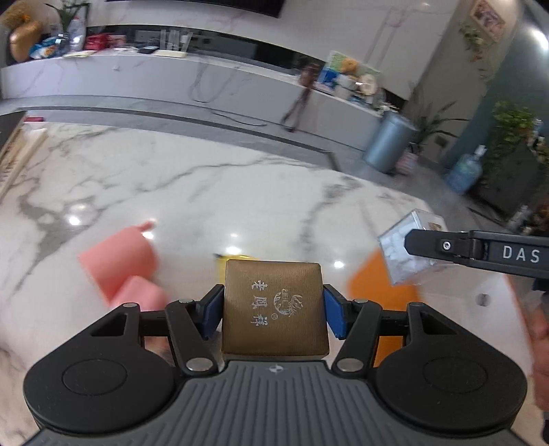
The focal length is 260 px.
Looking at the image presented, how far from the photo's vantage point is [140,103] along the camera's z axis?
1330mm

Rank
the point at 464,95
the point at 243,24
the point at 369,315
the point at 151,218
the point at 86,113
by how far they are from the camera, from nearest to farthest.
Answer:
the point at 369,315 → the point at 151,218 → the point at 86,113 → the point at 243,24 → the point at 464,95

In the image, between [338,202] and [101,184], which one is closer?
[101,184]

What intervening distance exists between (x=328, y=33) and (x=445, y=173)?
1.873m

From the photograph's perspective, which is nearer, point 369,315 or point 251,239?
point 369,315

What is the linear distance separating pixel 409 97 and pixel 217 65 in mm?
1528

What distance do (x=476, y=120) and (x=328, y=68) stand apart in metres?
1.634

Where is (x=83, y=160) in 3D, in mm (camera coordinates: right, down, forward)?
(-331, -119, 338)

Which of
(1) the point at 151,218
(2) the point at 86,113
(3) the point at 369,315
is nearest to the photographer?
(3) the point at 369,315

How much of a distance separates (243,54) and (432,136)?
1840 millimetres

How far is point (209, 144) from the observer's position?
47.3cm

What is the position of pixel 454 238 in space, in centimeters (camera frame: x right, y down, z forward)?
(11.1, 0.6, 13.0)

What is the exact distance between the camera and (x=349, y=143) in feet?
5.793

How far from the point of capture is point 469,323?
0.366 meters

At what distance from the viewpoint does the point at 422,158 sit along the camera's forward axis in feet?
7.134

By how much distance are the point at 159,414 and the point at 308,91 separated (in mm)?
1720

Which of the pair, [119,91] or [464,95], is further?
[464,95]

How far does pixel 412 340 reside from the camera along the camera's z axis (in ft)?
0.212

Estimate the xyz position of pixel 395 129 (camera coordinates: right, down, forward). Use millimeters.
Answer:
(795, -658, 1466)

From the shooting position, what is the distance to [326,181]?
513 mm

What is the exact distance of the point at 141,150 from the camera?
401 millimetres

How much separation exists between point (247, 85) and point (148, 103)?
2.146ft

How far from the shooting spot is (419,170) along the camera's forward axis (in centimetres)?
206.6
